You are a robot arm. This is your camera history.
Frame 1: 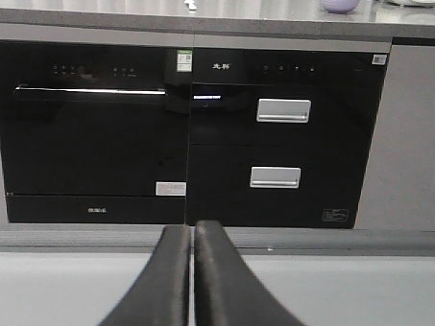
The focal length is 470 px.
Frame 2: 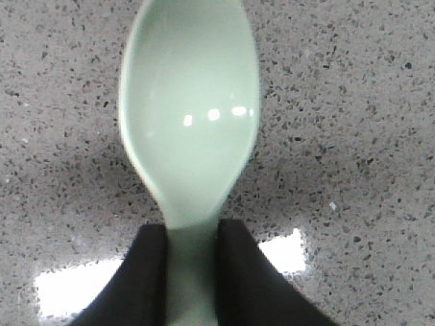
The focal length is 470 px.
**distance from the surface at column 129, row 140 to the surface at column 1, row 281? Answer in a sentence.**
From the surface at column 129, row 140 to the surface at column 1, row 281 it is 14cm.

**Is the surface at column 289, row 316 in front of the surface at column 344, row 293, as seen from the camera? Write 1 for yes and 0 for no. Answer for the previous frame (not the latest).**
1

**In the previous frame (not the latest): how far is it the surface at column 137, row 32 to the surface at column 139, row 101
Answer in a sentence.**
Measured point to point, the surface at column 137, row 32 and the surface at column 139, row 101 are 21cm apart.

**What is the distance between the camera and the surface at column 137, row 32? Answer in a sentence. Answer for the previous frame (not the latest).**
The surface at column 137, row 32 sits 134cm from the camera.

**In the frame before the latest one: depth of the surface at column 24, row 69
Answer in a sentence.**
The distance between the lens and the surface at column 24, row 69 is 134cm.

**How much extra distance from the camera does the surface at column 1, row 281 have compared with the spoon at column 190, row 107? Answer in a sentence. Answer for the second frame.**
Relative to the spoon at column 190, row 107, the surface at column 1, row 281 is further back by 10cm.

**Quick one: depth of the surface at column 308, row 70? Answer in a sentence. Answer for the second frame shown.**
The surface at column 308, row 70 has a depth from the camera of 22cm.

